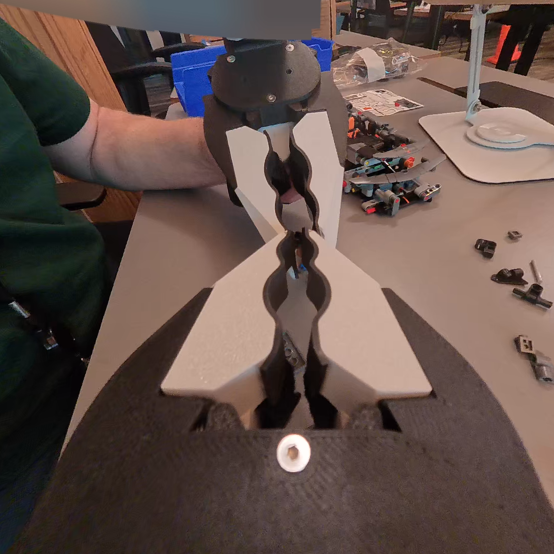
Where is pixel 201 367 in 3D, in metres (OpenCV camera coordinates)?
(-0.018, 0.022, 0.071)

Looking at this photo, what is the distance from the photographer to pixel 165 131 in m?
0.327

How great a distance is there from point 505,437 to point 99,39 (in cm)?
153.1

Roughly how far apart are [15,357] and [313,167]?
25.1 cm

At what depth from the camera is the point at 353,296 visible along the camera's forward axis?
0.296 feet

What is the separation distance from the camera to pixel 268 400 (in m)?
0.182

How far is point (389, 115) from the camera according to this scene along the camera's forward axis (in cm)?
47.4

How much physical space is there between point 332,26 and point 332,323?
107.7cm

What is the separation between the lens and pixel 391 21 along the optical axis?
6.845 feet

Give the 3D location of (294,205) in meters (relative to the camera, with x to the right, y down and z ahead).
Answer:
(0.022, -0.085, 0.322)

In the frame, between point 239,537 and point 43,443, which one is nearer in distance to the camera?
point 239,537

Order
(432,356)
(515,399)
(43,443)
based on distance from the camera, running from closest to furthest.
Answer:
1. (432,356)
2. (515,399)
3. (43,443)

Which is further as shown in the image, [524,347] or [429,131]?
[429,131]

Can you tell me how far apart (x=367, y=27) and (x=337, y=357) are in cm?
320.5

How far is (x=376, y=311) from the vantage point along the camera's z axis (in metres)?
0.084

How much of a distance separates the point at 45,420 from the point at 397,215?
1.237 ft

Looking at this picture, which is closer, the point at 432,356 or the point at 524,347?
the point at 432,356

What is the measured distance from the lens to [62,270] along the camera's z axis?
0.871 feet

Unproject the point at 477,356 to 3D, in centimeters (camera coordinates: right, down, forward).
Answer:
(13.3, 5.2, 17.8)

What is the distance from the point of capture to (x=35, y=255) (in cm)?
24.9

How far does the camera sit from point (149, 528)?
0.045m

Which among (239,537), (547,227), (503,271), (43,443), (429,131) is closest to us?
(239,537)

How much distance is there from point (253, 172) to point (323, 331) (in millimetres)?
122
